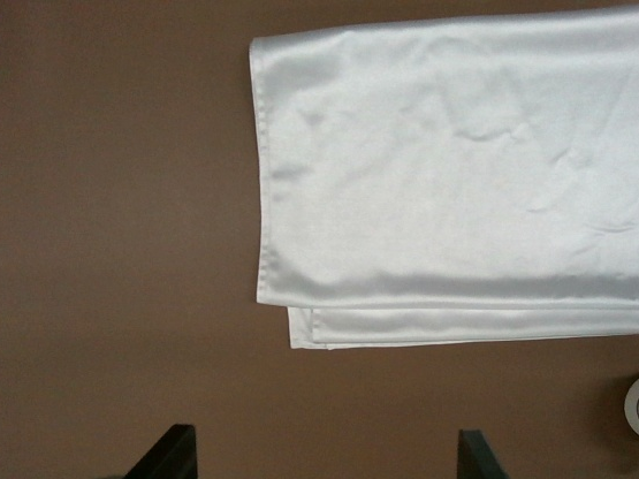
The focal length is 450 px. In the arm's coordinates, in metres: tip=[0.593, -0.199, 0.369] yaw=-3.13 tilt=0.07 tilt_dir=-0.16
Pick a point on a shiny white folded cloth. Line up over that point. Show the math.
Shiny white folded cloth: at (489, 173)
Where the gripper would land: (367, 310)
Gap right in the picture: about 0.141 m
Gap up in the picture: about 0.154 m
Picture right, in the arm's axes = (cos(yaw), sin(yaw)) = (cos(-3.13), sin(-3.13)) = (-1.000, -0.012)
Picture up, in the arm's axes = (-sin(yaw), cos(yaw)) = (0.012, -1.000)
Move = gap right * picture right + gap up * picture up = 0.141 * (-1.000, -0.012) + 0.154 * (0.012, -1.000) = (-0.139, -0.156) m
Target = tip + move = (0.593, -0.199) + (-0.139, -0.156) = (0.454, -0.355) m
Distance to move = sqrt((-0.139)^2 + (-0.156)^2) = 0.209 m
Already lined up (within 0.02 m)? 0.209 >= 0.02, so no
